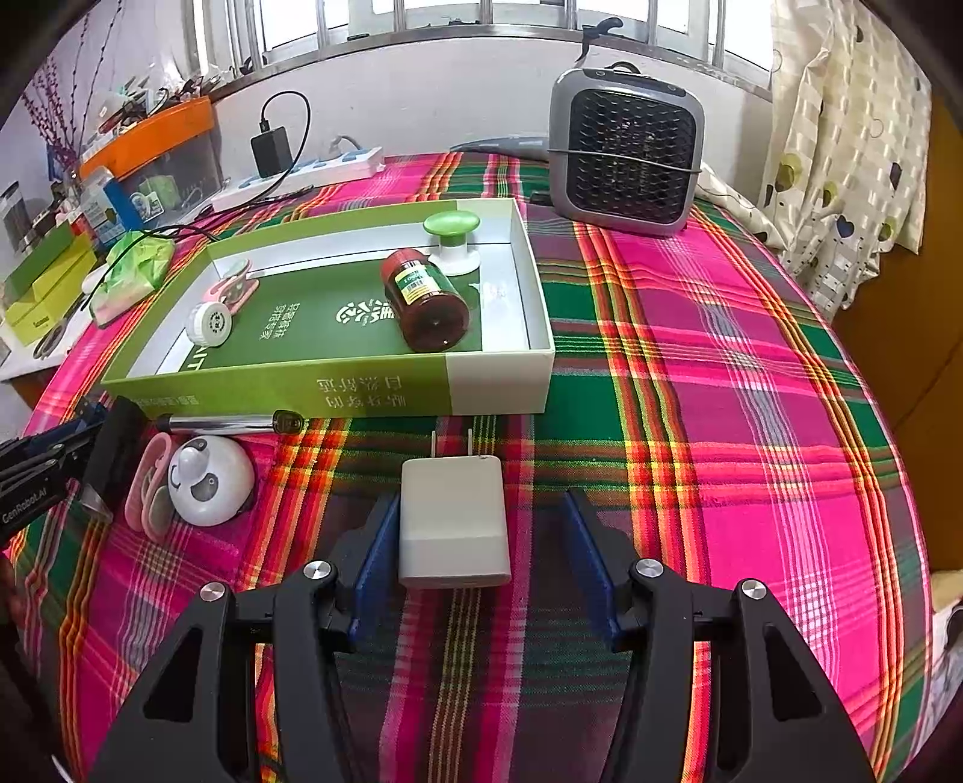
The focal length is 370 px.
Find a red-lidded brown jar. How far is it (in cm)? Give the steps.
Position in the image: (429, 308)
Endpoints: (393, 311), (453, 287)
Apparent size = √((453 − 393)² + (311 − 287)²) = 65 px
Actual size ≈ 2.8 cm
Distance = focal length × actual size ÷ apparent size = 370 × 2.8 ÷ 65 = 15.9 cm
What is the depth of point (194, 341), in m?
0.169
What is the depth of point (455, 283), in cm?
20.6
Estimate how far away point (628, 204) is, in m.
0.231
